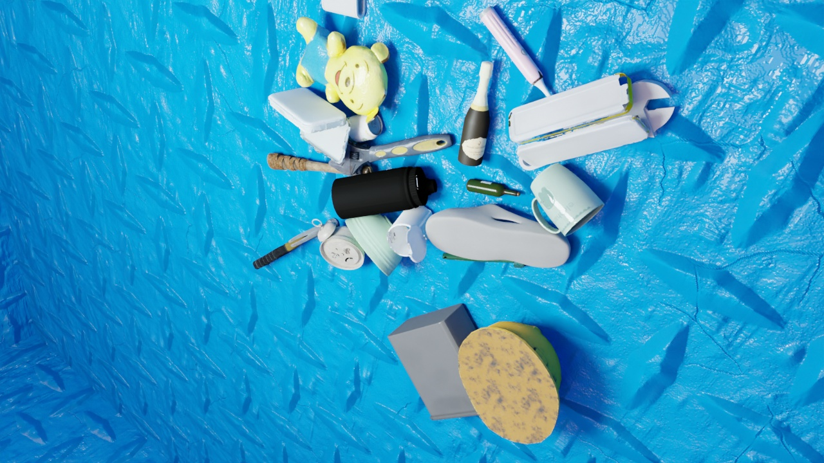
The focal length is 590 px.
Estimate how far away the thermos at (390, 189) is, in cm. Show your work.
Edges: (332, 200), (436, 183)
Actual size parallel to the image plane ≈ 21.1 cm
Size in the image = sqrt((436 - 332)^2 + (200 - 183)^2) = 105 px
Depth = focal length * actual size / size in the image = 590 * 21.1 / 105 = 118.6 cm
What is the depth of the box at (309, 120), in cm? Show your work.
Edges: (268, 96), (346, 150)
Actual size parallel to the image plane ≈ 19.4 cm
Size in the image = sqrt((346 - 268)^2 + (150 - 96)^2) = 95 px
Depth = focal length * actual size / size in the image = 590 * 19.4 / 95 = 120.5 cm
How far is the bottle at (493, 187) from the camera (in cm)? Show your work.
Edges: (466, 183), (520, 194)
Actual size parallel to the image plane ≈ 10.2 cm
Size in the image = sqrt((520 - 466)^2 + (194 - 183)^2) = 55 px
Depth = focal length * actual size / size in the image = 590 * 10.2 / 55 = 109.4 cm
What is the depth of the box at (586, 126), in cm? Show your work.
Edges: (509, 137), (632, 96)
Actual size parallel to the image plane ≈ 20.3 cm
Size in the image = sqrt((632 - 509)^2 + (137 - 96)^2) = 130 px
Depth = focal length * actual size / size in the image = 590 * 20.3 / 130 = 92.1 cm
